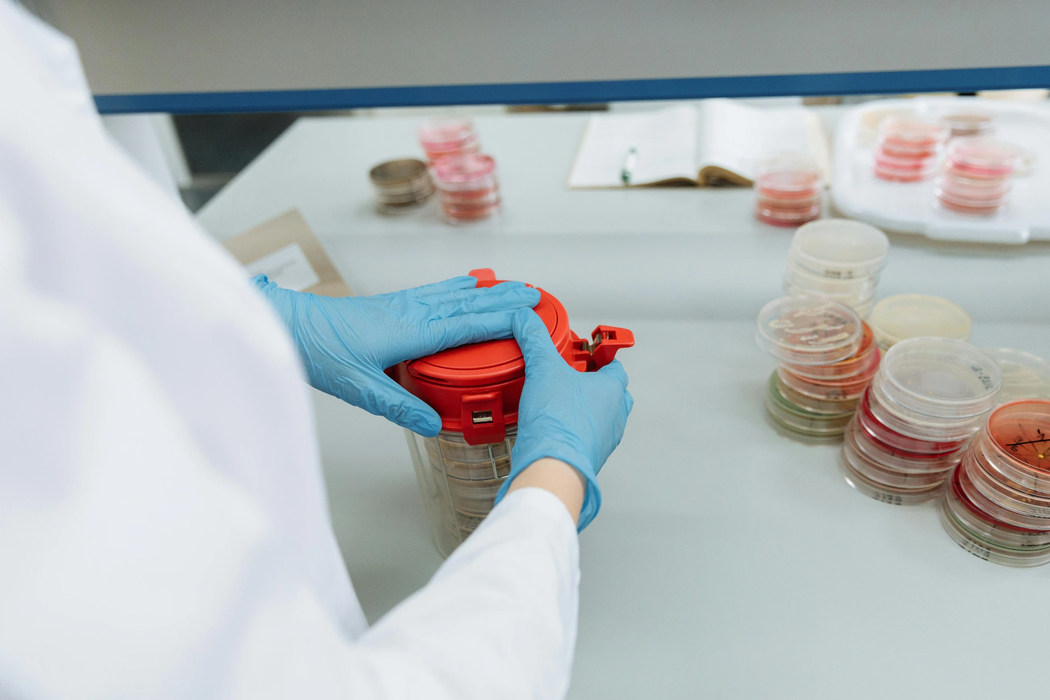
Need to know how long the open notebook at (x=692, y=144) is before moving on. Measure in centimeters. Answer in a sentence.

My estimate is 35.9 cm.

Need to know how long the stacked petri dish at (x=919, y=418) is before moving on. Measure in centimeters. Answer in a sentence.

My estimate is 14.4 cm.

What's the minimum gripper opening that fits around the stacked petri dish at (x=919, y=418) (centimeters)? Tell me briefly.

Somewhere near 9.1 cm.

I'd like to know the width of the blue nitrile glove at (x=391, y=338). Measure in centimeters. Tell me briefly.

Approximately 9.8 cm.

